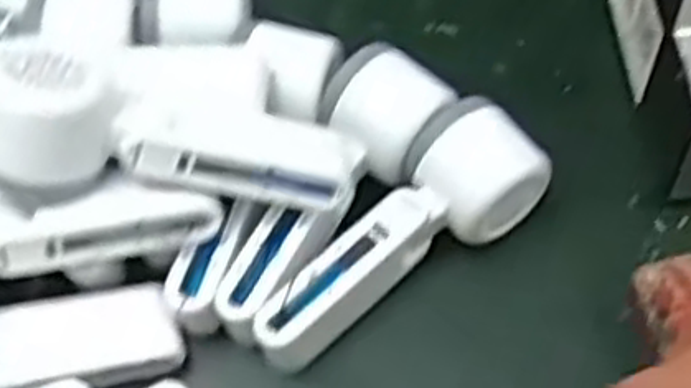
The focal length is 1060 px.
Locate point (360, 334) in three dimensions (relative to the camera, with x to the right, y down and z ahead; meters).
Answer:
(0.008, 0.070, 0.526)

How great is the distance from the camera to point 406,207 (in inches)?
20.24

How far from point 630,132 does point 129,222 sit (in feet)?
0.897

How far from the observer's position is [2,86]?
45.0 centimetres

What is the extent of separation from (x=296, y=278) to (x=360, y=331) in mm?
49

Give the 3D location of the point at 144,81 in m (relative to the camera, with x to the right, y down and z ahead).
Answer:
(-0.095, -0.053, 0.510)

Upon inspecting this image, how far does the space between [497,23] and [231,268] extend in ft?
0.753

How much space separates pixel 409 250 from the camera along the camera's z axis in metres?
0.529

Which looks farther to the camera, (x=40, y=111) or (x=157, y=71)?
(x=157, y=71)

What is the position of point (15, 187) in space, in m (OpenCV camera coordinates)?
(-0.145, -0.003, 0.475)

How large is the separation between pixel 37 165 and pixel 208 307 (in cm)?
10.1

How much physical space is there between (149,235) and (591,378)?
224 millimetres

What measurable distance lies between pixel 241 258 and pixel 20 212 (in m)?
0.102

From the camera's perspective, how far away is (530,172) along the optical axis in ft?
1.699

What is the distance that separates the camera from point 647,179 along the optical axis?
0.558 metres

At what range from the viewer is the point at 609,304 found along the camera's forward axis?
532 mm

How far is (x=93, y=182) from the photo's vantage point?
1.582ft

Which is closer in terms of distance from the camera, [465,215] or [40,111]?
[40,111]

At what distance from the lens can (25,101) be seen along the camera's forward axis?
454 millimetres

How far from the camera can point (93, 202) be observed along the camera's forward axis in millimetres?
482
